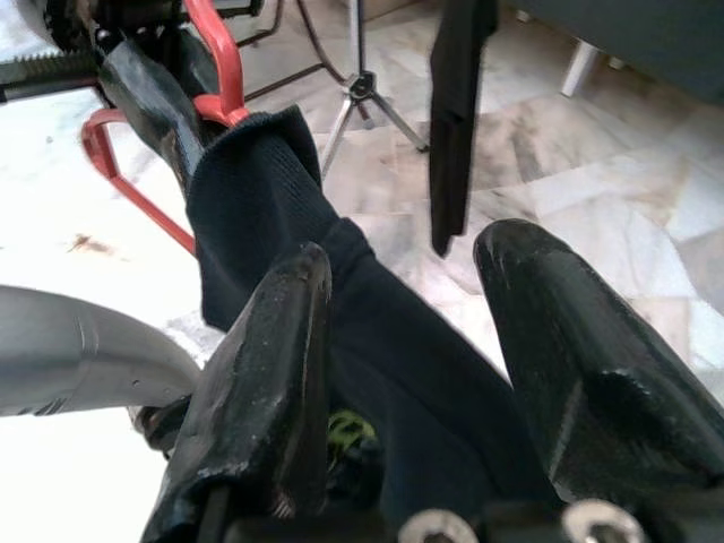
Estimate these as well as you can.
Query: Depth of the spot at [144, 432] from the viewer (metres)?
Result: 0.446 m.
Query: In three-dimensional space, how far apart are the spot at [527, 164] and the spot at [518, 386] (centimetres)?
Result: approx 112.4 cm
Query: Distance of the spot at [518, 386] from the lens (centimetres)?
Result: Somewhere near 8.3 cm.
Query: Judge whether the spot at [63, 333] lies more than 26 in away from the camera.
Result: no
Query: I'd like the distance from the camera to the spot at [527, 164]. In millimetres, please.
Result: 1107 mm, roughly.
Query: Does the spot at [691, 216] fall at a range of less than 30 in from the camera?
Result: no
